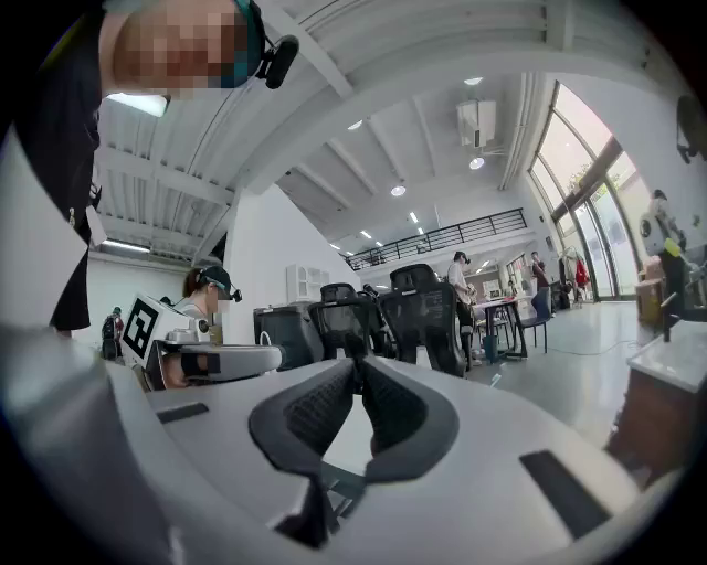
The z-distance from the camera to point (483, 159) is 370.4 centimetres.
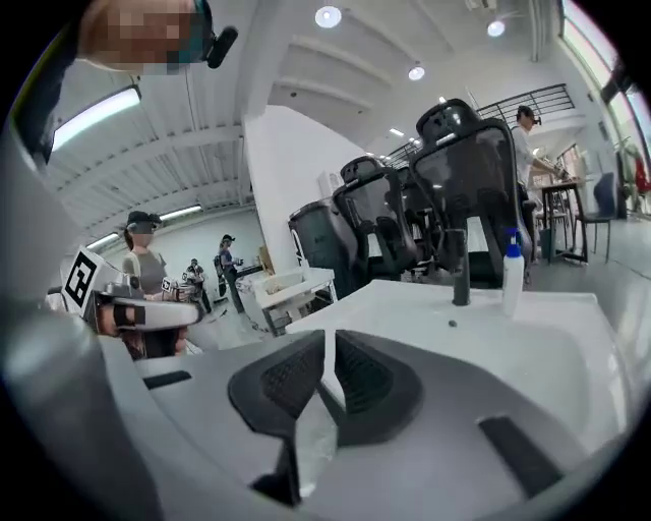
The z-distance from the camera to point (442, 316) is 29.5 centimetres.
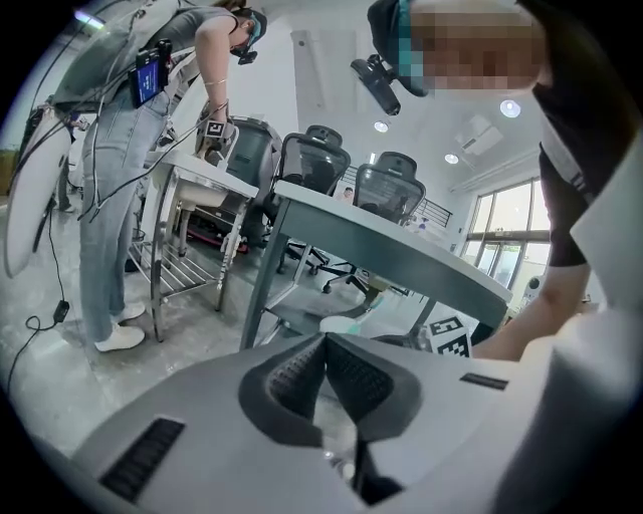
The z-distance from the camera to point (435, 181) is 475.6 centimetres.
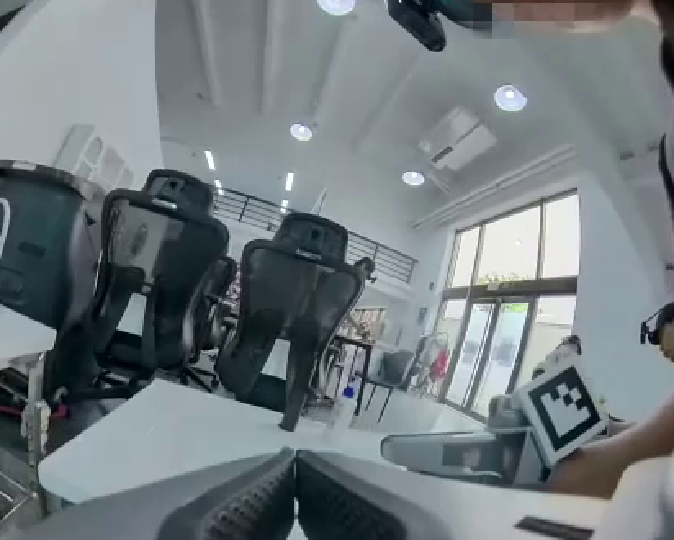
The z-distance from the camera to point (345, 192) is 641.3 centimetres.
